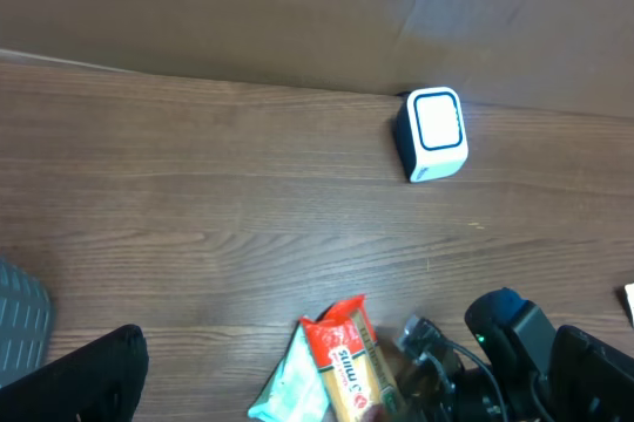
<question>Approach-axis distance from fingertips to the orange-ended snack packet at pixel <342, 338>, please.
Options: 48 centimetres | 79 centimetres | 131 centimetres | 29 centimetres</question>
<answer>29 centimetres</answer>
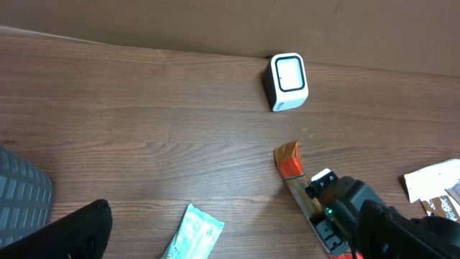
<question>Approach-axis distance from fingertips to the grey ribbed bin at pixel <26, 187>, please.
Options: 32 centimetres | 20 centimetres | 12 centimetres | 8 centimetres</question>
<answer>20 centimetres</answer>
